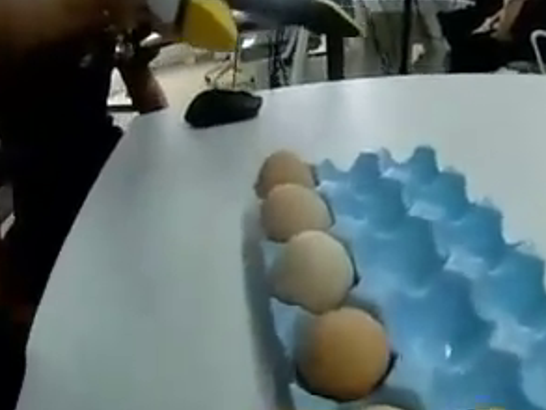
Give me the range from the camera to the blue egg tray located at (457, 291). 17.1 cm.
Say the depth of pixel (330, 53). 74.5 cm.
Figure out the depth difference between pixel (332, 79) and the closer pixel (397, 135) 37.8 cm.
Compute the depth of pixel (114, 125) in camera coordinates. 96.0 cm.
